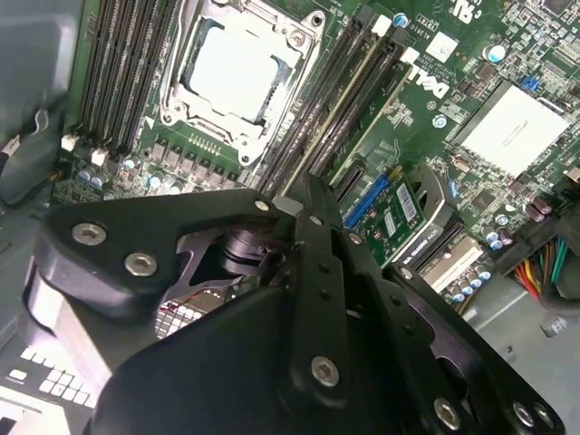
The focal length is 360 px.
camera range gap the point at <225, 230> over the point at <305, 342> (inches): 1.3
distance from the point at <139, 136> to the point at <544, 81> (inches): 9.8
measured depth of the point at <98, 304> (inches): 2.6
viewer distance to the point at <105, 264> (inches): 2.6
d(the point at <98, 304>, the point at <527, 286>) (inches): 10.0
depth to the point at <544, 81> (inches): 7.8
